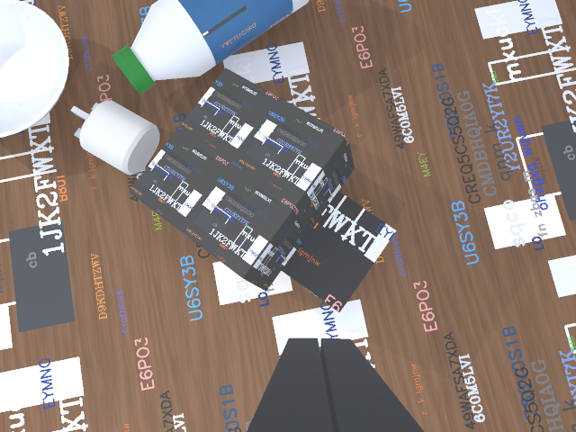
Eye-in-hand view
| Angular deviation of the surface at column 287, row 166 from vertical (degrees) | 75° |
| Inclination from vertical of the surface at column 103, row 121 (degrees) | 88° |
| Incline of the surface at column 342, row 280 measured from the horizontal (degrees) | 0° |
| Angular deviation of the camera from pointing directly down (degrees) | 9° |
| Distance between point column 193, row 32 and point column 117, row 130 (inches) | 3.2 in |
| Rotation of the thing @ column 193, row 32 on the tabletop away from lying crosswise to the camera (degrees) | 36° |
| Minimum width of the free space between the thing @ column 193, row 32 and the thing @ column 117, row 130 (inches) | 0.5 in |
